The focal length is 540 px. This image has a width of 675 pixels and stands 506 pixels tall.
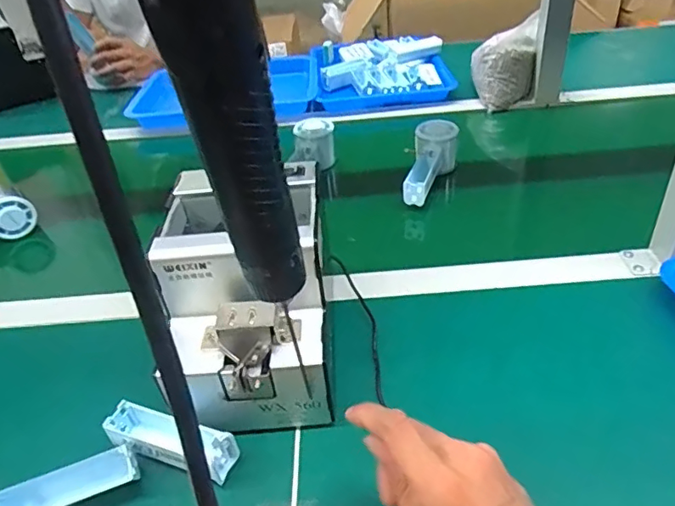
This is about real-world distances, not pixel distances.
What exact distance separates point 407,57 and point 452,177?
1.220ft

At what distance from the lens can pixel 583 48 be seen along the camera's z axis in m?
1.168

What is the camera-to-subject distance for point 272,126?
226mm

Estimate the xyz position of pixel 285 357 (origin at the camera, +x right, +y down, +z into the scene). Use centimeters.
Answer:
(-3.8, 7.8, 40.3)

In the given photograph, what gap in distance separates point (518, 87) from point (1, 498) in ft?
2.792

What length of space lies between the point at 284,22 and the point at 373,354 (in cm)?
197.6

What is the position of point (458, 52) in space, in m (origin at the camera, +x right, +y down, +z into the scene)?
(0.235, -0.391, 1.041)

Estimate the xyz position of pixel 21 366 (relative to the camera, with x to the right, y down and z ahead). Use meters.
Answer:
(-0.332, 0.119, 0.574)

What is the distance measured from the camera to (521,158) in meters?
0.946

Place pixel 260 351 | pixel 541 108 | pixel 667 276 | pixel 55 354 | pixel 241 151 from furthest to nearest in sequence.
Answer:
pixel 541 108 > pixel 55 354 > pixel 667 276 > pixel 260 351 > pixel 241 151

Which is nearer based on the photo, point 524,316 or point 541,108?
point 524,316

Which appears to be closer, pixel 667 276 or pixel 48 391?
pixel 667 276

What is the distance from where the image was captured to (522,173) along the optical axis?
962 mm

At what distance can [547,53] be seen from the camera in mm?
826

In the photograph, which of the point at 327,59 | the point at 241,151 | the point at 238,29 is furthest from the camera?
the point at 327,59

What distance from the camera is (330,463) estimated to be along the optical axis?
42.5cm

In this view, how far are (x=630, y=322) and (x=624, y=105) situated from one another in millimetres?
540

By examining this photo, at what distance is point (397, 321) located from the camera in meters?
0.508

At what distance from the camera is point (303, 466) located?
0.414 m

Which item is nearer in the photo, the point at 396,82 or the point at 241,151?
the point at 241,151

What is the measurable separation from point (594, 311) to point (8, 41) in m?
1.075

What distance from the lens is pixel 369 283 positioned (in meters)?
0.561

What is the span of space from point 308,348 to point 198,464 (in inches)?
9.69
